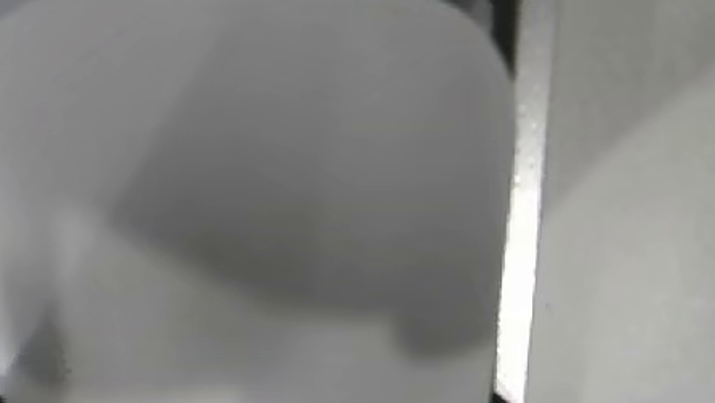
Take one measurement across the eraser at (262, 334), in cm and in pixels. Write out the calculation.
True size ≈ 5.7 cm
Edges: (5, 334), (494, 334)
Apparent size = 494 − 5 = 489 px
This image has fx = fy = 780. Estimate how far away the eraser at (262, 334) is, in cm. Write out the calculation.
Depth = focal length × true size / apparent size = 780 × 5.7 / 489 = 9.1 cm
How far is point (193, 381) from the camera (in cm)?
9.4
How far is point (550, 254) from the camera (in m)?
0.13
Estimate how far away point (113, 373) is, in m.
0.09
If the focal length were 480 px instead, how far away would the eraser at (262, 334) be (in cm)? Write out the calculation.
Depth = focal length × true size / apparent size = 480 × 5.7 / 489 = 5.6 cm
